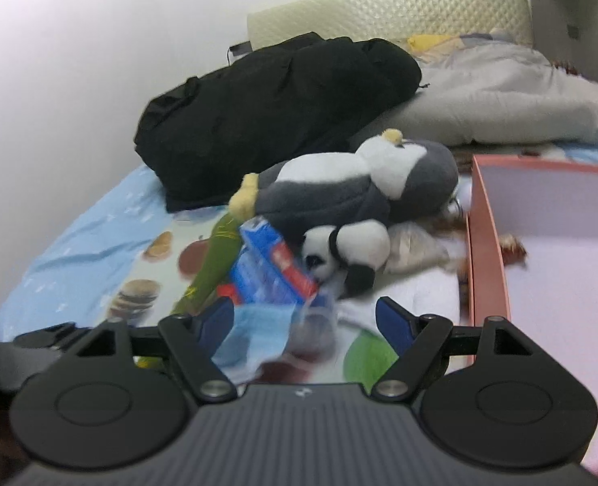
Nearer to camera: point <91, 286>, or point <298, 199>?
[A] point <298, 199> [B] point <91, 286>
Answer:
[A] point <298, 199>
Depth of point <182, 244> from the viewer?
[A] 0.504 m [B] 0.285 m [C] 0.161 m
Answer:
[A] 0.504 m
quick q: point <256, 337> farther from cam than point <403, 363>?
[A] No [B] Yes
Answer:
[B] Yes
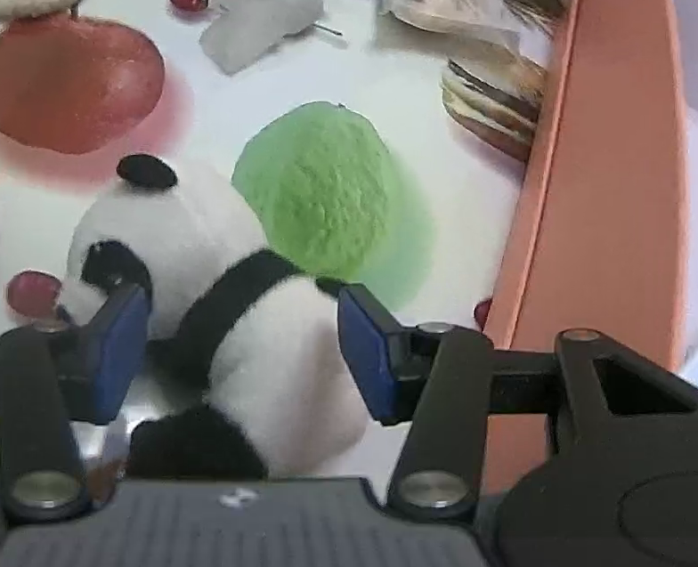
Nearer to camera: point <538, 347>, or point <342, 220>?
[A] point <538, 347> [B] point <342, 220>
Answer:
[A] point <538, 347>
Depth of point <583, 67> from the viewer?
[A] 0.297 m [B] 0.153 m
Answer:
[A] 0.297 m
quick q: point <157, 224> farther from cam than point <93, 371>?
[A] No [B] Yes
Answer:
[B] Yes
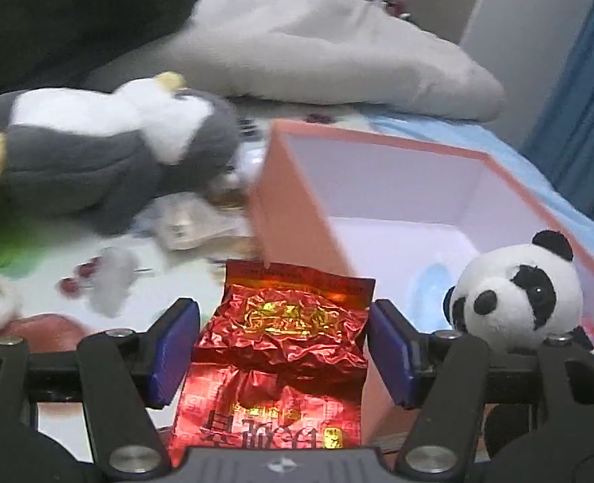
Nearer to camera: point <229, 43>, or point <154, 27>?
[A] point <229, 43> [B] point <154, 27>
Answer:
[B] point <154, 27>
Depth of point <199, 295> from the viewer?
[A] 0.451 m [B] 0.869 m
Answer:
[A] 0.451 m
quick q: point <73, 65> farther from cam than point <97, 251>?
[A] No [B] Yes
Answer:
[B] Yes
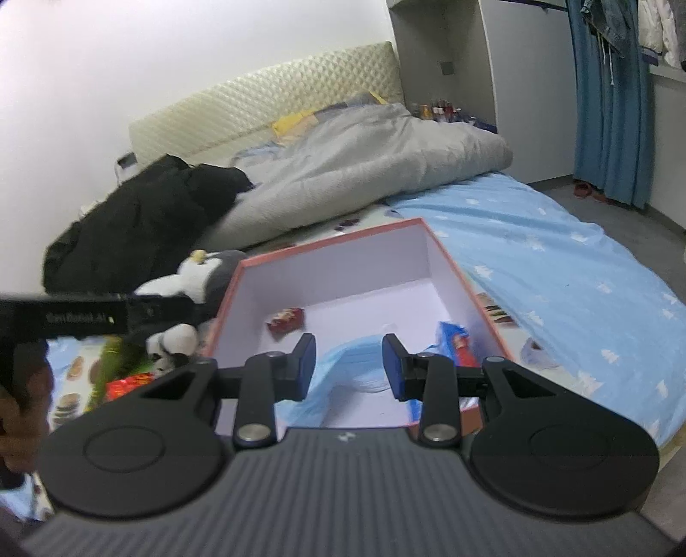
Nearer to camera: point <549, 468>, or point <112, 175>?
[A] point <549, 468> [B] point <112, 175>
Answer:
[A] point <549, 468>
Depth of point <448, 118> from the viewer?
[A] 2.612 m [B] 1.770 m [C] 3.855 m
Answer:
[B] 1.770 m
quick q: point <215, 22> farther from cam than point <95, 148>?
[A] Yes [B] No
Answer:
[B] No
